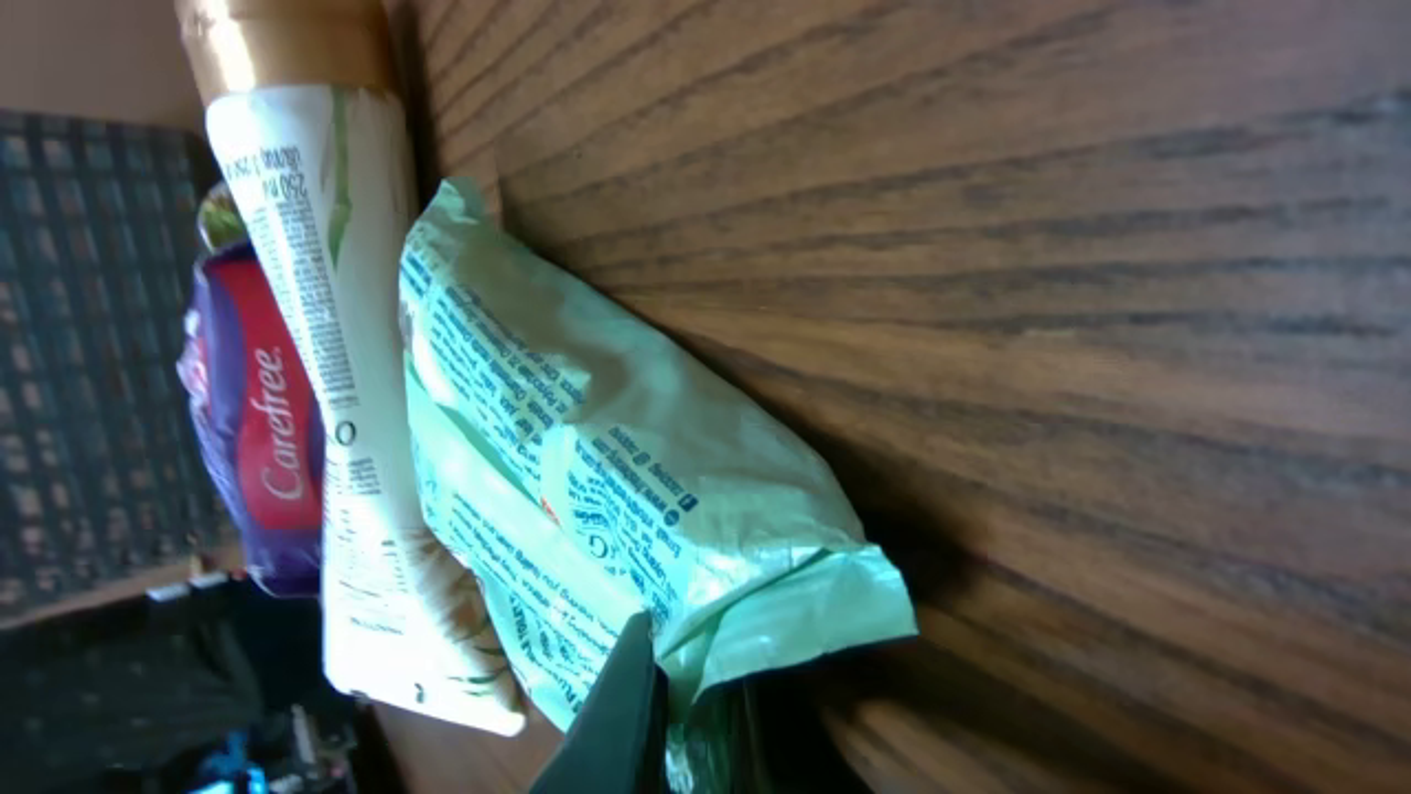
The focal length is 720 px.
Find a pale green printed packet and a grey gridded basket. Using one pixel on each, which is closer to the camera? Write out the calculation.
Pale green printed packet: at (625, 495), depth ≈ 8.7 cm
Grey gridded basket: at (111, 510), depth ≈ 55.8 cm
Comparison: 8.7 < 55.8
Closer to the camera: pale green printed packet
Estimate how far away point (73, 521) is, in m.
0.55
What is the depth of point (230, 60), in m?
0.17
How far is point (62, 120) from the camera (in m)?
0.51
